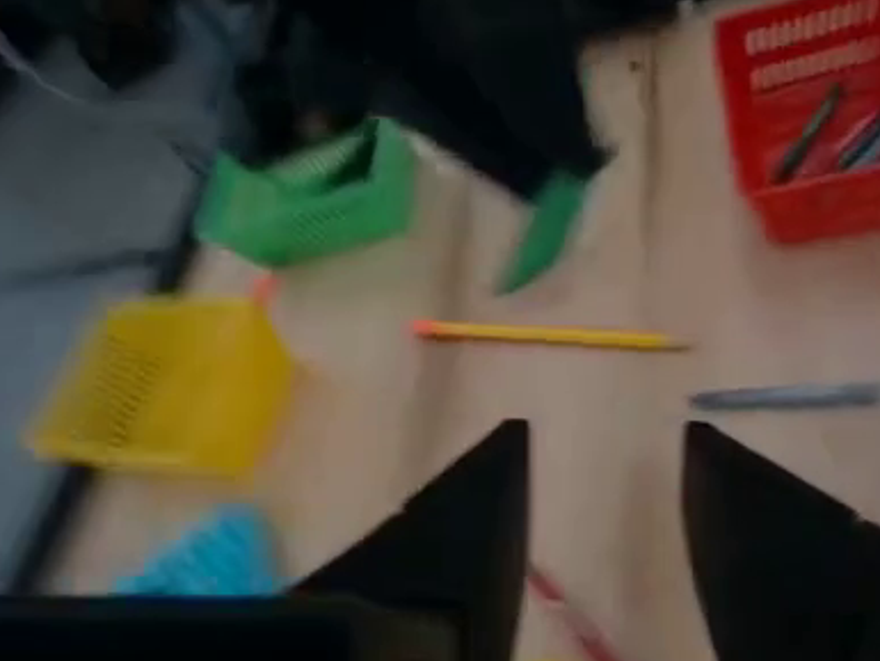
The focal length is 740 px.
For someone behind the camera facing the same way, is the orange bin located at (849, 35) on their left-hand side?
No.
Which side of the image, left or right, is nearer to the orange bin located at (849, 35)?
Right.
